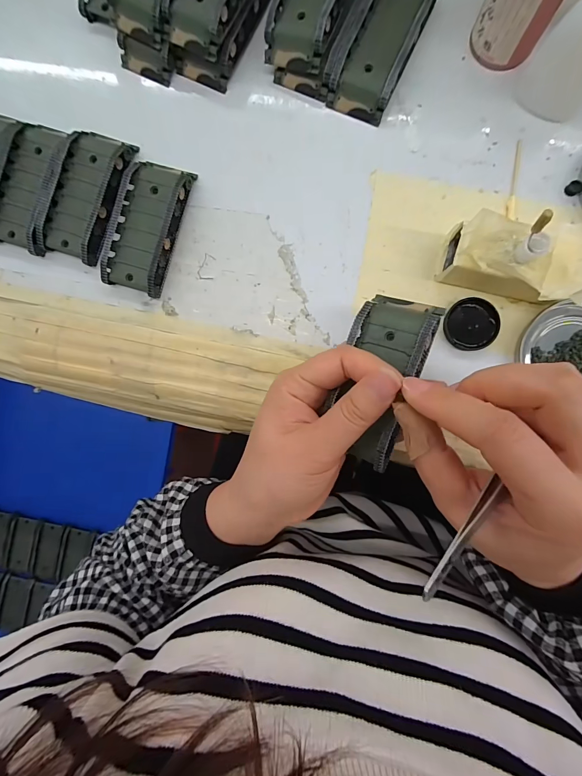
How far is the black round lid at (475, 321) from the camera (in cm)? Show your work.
Opposite edges: (442, 324), (500, 324)
Physical size ≈ 4.0 cm
Size in the image = 500 − 442 = 58 px
Focal length ≈ 350 px
Distance = focal length × physical size ÷ size in the image = 350 × 4.0 ÷ 58 = 24.1 cm
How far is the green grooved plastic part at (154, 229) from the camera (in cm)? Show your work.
Opposite edges: (162, 165), (125, 287)
Physical size ≈ 9.4 cm
Size in the image = √((162 − 125)² + (287 − 165)²) = 127 px
Distance = focal length × physical size ÷ size in the image = 350 × 9.4 ÷ 127 = 25.9 cm
